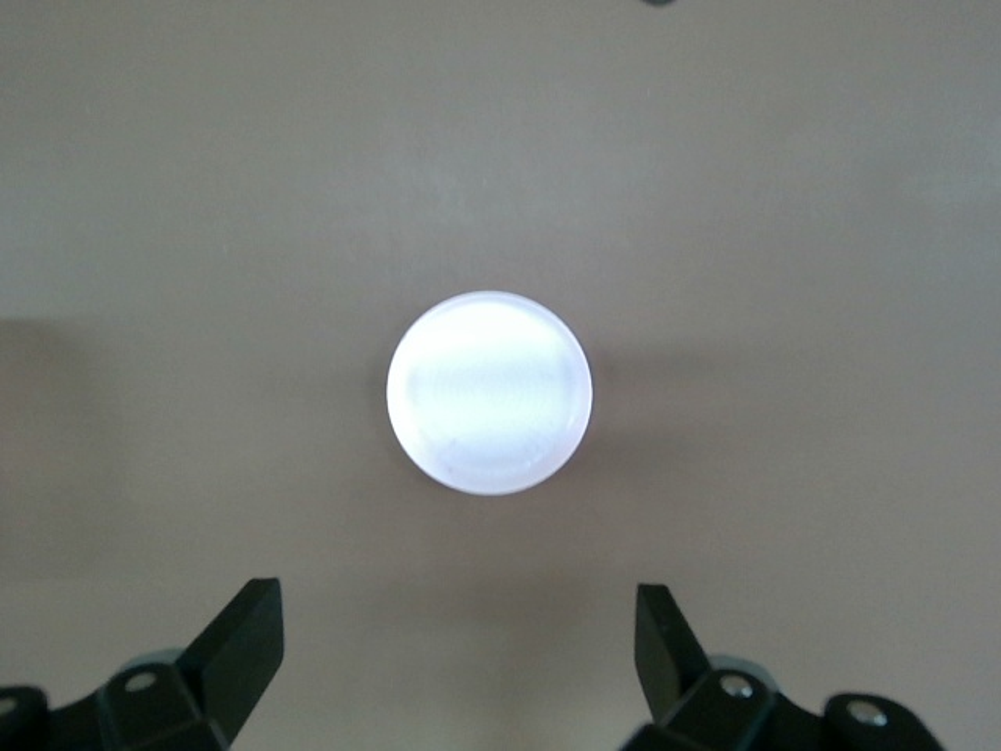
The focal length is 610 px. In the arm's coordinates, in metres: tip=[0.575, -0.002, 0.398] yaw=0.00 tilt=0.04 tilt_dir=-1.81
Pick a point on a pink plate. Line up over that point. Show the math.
Pink plate: pixel (490, 395)
Spot straight below the gripper: (492, 375)
Error right in the picture ≈ -0.003 m
Error up in the picture ≈ -0.018 m
Picture right, in the arm's axes = (cos(yaw), sin(yaw)) = (cos(0.00), sin(0.00)) = (1.000, 0.000)
Picture up, in the arm's axes = (-sin(yaw), cos(yaw)) = (0.000, 1.000)
Move = error right × picture right + error up × picture up = -0.003 × (1.000, 0.000) + (-0.018) × (0.000, 1.000) = (-0.003, -0.018) m
Goal = tip + move = (0.575, -0.002) + (-0.003, -0.018) = (0.572, -0.020) m
Length of the move = √((-0.003)² + (-0.018)²) = 0.018 m
Lined up before moving (within 0.02 m)? 0.018 < 0.02, so yes
